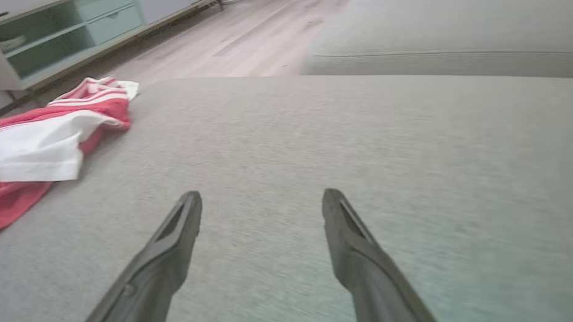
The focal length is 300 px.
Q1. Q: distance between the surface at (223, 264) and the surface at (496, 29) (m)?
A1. 0.48 m.

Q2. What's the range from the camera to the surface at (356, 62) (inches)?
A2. 20 in.

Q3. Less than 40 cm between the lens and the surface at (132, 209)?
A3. Yes.

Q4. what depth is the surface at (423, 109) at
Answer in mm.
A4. 246 mm.

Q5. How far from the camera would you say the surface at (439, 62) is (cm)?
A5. 45 cm.

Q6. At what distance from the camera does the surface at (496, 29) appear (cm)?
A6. 44 cm.

